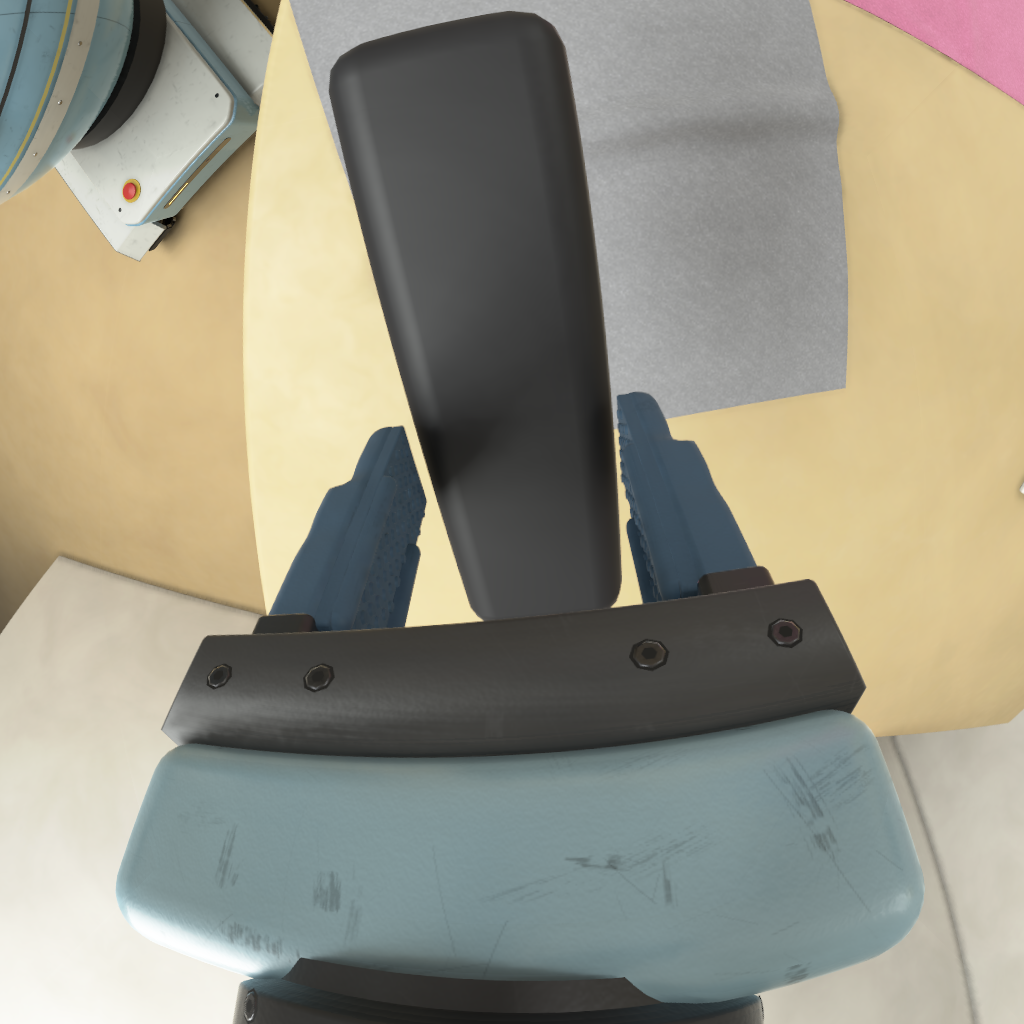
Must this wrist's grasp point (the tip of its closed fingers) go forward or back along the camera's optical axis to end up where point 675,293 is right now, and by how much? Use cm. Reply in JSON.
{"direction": "forward", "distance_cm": 18.2}

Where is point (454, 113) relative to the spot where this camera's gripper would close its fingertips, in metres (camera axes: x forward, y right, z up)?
(-0.058, -0.014, 0.072)

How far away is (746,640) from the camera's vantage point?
0.059m

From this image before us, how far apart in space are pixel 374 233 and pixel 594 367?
0.220 ft

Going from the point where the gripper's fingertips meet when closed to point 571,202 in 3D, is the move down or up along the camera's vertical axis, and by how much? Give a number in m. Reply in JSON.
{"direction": "up", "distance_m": 0.055}

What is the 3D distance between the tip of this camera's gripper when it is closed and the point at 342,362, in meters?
0.272

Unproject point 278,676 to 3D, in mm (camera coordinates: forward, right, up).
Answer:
(66, -33, -23)

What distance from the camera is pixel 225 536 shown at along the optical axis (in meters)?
1.435

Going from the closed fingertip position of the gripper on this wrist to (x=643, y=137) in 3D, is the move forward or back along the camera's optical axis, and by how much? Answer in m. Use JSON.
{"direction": "forward", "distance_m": 0.110}

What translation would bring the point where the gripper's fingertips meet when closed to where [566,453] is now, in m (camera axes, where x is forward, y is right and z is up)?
(-0.003, 0.015, -0.001)

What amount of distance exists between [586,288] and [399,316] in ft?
0.158

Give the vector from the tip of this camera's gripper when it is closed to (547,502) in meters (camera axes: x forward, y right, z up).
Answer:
(0.007, 0.010, -0.015)

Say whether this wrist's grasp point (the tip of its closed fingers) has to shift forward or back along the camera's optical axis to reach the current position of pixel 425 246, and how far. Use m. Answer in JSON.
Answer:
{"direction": "back", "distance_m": 0.038}

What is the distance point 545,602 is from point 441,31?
17.8 cm

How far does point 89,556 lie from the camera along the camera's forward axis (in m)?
1.525

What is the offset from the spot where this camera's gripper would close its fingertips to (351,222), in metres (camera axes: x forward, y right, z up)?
(0.156, -0.110, 0.179)

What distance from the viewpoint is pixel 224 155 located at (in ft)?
2.396

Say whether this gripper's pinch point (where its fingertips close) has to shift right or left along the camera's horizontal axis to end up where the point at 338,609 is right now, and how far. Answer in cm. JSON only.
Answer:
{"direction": "left", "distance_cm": 3.3}

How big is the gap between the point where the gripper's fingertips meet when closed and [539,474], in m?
0.010

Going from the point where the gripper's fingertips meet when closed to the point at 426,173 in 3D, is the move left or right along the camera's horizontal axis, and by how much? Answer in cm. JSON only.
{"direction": "left", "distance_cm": 2.1}
